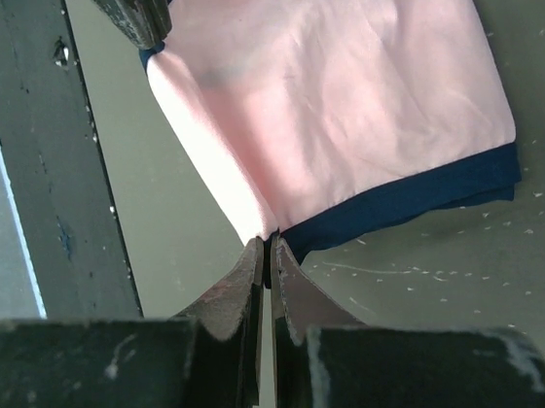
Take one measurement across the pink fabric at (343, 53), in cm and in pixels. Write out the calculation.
True size ≈ 13.0 cm
Edge pixels: (170, 121), (472, 4)
Size in the image = √((472 − 170)² + (121 − 4)²) = 324 px
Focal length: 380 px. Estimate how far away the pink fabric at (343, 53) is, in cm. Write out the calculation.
Distance = focal length × true size ÷ size in the image = 380 × 13.0 ÷ 324 = 15.2 cm
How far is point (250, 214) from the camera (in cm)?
14.7
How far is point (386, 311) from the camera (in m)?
0.197
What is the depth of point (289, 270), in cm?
10.5
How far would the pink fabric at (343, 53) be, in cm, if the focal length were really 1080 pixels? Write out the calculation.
Distance = focal length × true size ÷ size in the image = 1080 × 13.0 ÷ 324 = 43.3 cm
